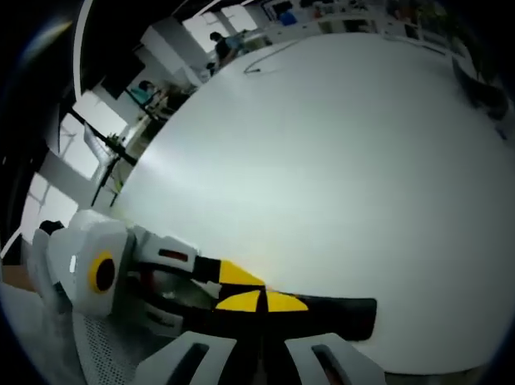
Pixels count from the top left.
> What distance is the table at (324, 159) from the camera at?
It's roughly 21 cm from the lens.
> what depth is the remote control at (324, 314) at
Approximately 10 cm.
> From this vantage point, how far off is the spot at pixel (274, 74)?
I'd say 44 cm.
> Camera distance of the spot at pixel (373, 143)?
It's roughly 18 cm from the lens.
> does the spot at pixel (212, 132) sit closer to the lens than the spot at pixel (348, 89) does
no
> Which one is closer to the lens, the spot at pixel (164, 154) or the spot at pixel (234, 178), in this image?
The spot at pixel (234, 178) is nearer the lens.
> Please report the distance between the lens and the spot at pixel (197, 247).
The spot at pixel (197, 247) sits about 22 cm away.
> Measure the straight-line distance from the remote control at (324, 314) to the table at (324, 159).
Approximately 17 cm.
